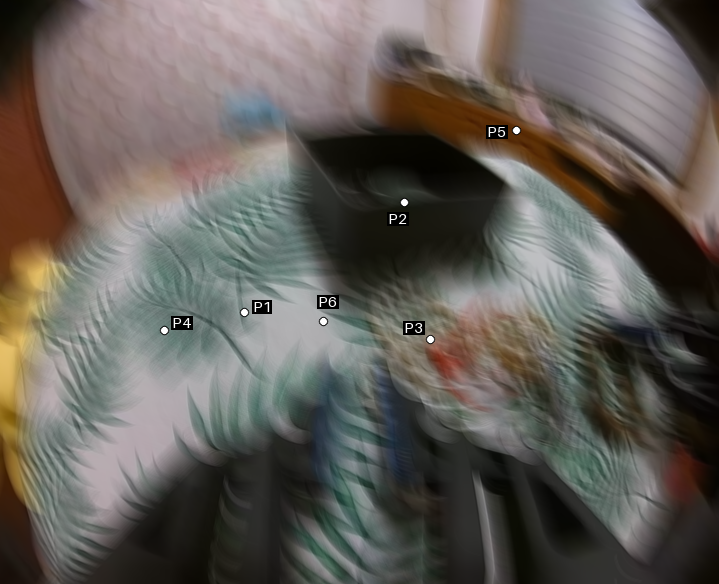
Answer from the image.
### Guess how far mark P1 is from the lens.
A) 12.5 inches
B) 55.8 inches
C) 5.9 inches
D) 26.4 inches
C) 5.9 inches

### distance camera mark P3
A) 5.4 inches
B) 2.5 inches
A) 5.4 inches

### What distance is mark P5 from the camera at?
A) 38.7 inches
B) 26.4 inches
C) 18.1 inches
A) 38.7 inches

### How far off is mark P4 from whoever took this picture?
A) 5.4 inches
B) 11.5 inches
A) 5.4 inches

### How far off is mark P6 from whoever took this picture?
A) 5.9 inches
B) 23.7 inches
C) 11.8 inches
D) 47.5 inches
A) 5.9 inches

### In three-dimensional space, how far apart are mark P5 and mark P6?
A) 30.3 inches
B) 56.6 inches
B) 56.6 inches

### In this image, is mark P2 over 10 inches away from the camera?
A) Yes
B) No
B) No

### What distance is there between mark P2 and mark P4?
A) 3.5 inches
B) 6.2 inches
B) 6.2 inches

